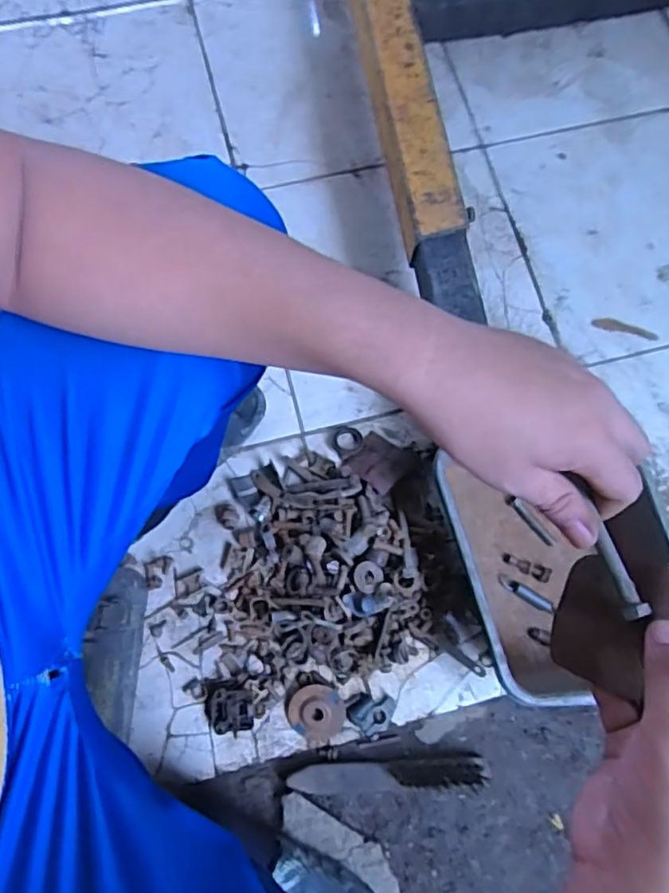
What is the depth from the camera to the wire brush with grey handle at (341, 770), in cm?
75.0
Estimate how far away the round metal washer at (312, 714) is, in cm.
77.2
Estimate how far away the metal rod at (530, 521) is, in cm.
83.7
